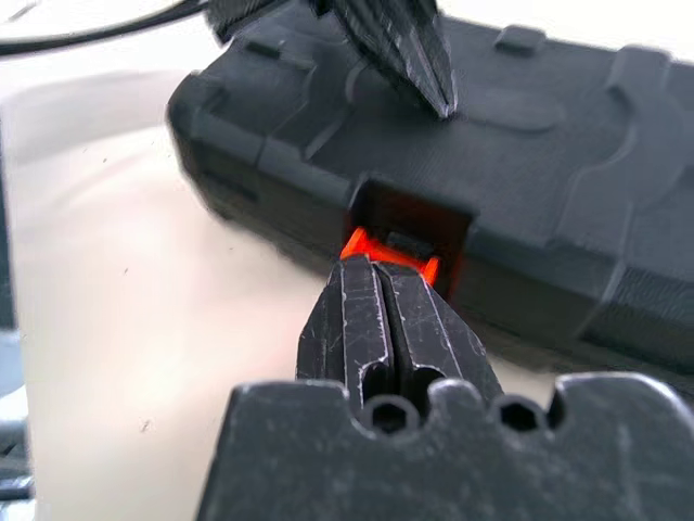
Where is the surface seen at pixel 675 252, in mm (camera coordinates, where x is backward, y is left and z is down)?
(-111, -88, -2)

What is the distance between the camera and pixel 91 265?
0.206 meters

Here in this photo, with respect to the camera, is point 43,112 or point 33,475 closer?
point 33,475

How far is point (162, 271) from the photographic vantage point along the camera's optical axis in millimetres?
201

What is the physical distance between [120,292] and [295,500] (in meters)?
0.184

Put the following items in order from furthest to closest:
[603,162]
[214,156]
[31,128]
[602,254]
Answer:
[31,128] > [214,156] > [603,162] > [602,254]

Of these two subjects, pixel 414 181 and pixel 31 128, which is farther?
pixel 31 128

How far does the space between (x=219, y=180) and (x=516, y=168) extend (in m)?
0.113

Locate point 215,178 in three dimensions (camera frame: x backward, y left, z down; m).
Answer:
(-0.176, 0.052, -0.034)

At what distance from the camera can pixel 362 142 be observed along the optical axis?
0.147 m

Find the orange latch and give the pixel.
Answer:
[363,245]

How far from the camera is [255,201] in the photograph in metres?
0.168

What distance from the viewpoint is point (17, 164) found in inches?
10.06

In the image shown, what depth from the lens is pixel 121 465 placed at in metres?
0.151

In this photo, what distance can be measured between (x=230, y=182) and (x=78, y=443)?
11.3 centimetres

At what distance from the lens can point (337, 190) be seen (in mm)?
136

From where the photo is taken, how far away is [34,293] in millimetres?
198

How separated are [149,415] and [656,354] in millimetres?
168
